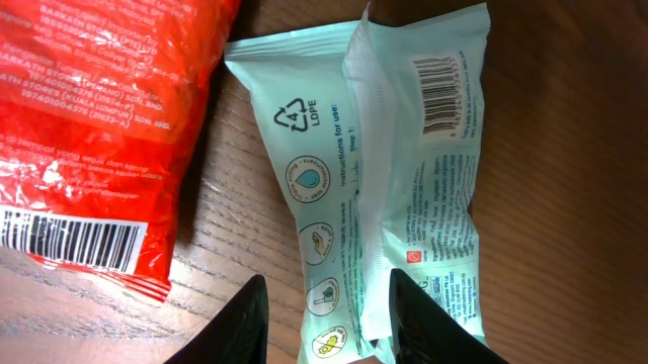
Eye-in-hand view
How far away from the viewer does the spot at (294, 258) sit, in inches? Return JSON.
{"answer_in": 5.2}

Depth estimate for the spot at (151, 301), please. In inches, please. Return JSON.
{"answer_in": 4.9}

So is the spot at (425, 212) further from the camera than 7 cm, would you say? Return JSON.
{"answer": true}

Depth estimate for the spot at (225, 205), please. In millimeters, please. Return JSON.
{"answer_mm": 121}

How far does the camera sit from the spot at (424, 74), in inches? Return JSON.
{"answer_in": 4.5}

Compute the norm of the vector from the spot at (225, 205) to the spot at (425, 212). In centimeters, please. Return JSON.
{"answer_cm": 7.7}

